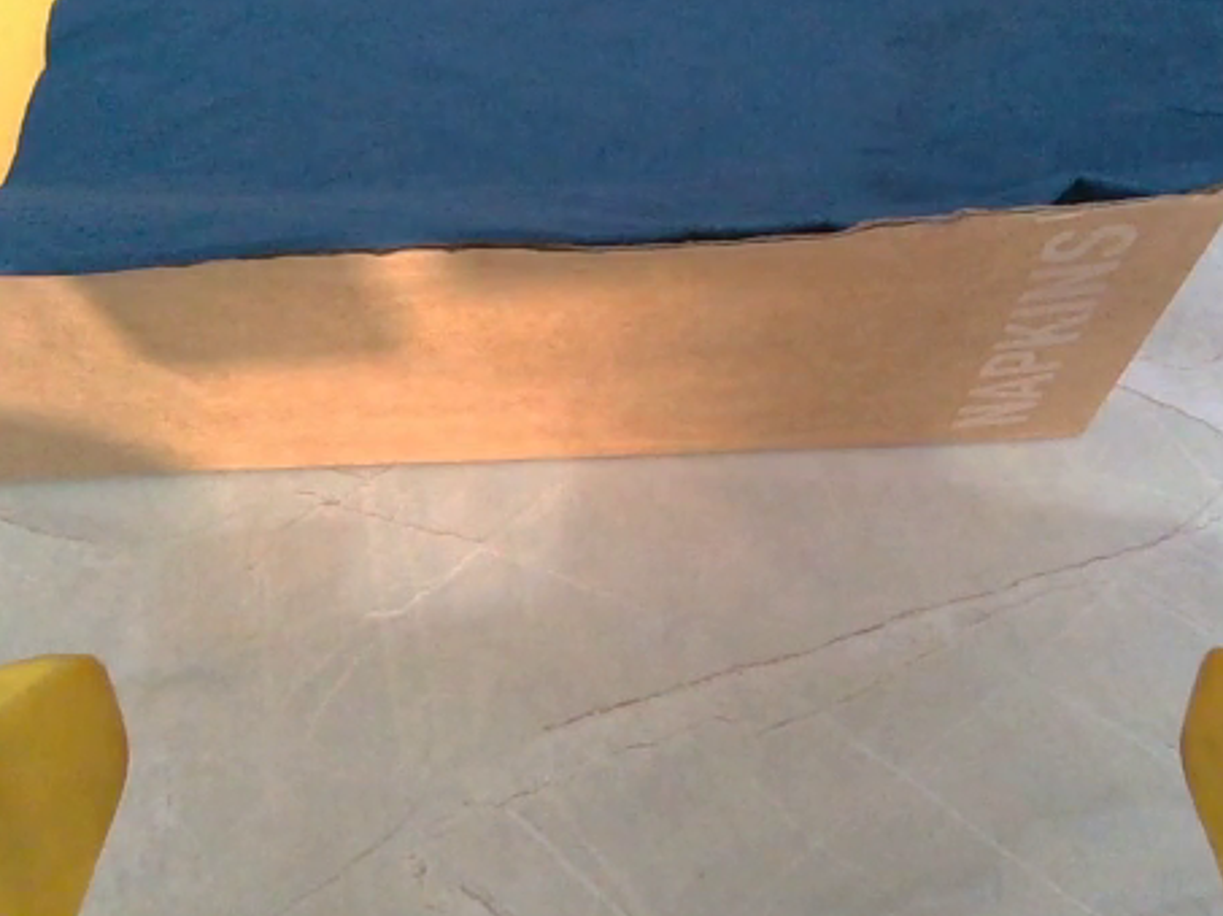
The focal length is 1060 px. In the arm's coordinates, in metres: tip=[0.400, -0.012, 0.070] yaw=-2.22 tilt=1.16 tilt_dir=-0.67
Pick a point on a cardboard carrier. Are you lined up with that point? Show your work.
Cardboard carrier: at (965, 328)
Where the gripper would land if it went straight down: (630, 858)
Offset right in the picture ≈ 0.044 m
Offset up in the picture ≈ 0.056 m
Picture right, in the arm's axes = (cos(yaw), sin(yaw)) = (cos(-2.22), sin(-2.22)) = (-0.605, -0.797)
Picture up, in the arm's axes = (-sin(yaw), cos(yaw)) = (0.797, -0.605)
Move = offset right × picture right + offset up × picture up = 0.044 × (-0.605, -0.797) + 0.056 × (0.797, -0.605) = (0.018, -0.069) m
Goal = tip + move = (0.400, -0.012) + (0.018, -0.069) = (0.418, -0.081) m
Distance to move = √(0.018² + (-0.069)²) = 0.071 m
Lined up (within 0.02 m)? 0.071 ≥ 0.02, so no
